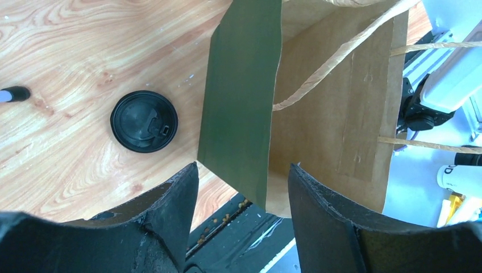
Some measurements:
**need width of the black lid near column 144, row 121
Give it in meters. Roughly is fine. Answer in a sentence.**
The real width of the black lid near column 144, row 121 is roughly 0.09 m.

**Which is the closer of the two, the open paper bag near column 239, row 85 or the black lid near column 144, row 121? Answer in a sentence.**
Weighing the open paper bag near column 239, row 85 against the black lid near column 144, row 121 for camera distance, the nearer is the open paper bag.

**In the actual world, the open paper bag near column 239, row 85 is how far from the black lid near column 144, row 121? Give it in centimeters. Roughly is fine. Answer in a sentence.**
Measured in 3D, the distance from the open paper bag near column 239, row 85 to the black lid near column 144, row 121 is 20 cm.

